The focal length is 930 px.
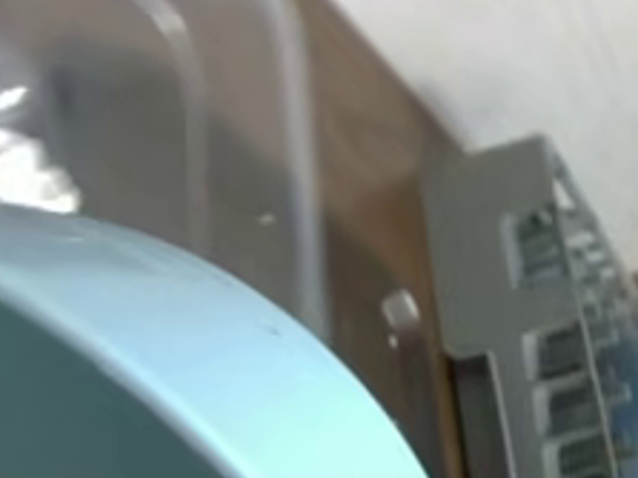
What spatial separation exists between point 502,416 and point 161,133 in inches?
15.07

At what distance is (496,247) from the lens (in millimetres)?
665

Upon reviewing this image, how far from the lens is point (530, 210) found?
2.192 feet

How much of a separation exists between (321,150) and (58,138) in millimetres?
261

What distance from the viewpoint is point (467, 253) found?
0.67 m

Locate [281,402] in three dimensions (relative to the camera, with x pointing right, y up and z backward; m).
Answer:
(-0.003, -0.014, -0.079)

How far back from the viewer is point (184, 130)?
11.48 inches

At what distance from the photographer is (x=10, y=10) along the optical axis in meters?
0.31

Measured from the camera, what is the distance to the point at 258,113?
11.05 inches

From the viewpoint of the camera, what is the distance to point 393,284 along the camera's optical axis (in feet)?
1.88

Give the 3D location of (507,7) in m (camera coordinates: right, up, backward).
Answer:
(0.142, 0.171, -0.700)

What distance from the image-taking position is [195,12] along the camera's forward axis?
0.29 meters

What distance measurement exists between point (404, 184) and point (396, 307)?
0.479 ft

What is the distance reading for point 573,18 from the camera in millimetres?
721

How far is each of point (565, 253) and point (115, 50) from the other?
1.347 feet

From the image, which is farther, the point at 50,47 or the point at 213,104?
the point at 50,47

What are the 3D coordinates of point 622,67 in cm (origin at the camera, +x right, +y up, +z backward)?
(25.9, 14.7, -78.3)

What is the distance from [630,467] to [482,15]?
375 mm

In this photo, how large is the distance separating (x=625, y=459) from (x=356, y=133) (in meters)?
0.34
